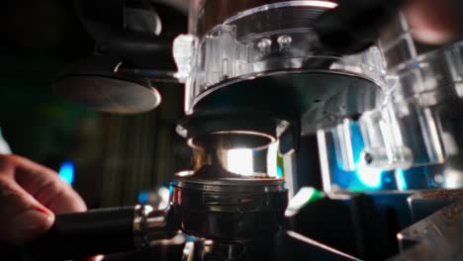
Query: What is the maximum extent of the metal disc?
Result: roughly 5.8 cm
